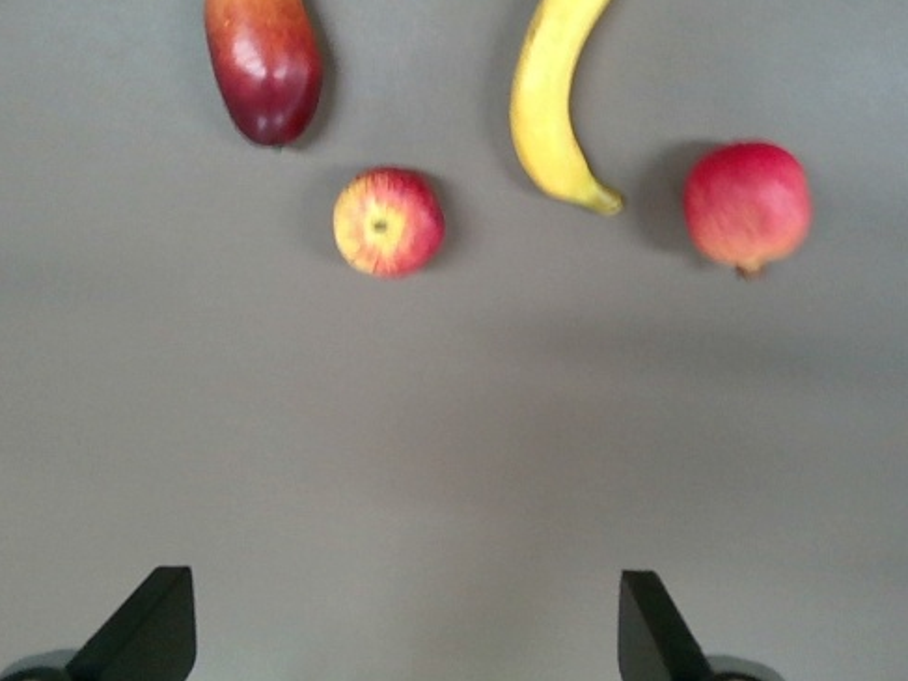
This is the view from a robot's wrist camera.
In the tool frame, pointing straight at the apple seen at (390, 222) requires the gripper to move up.
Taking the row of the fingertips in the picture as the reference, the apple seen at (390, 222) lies above it.
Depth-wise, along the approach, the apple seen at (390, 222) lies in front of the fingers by 30.1cm.
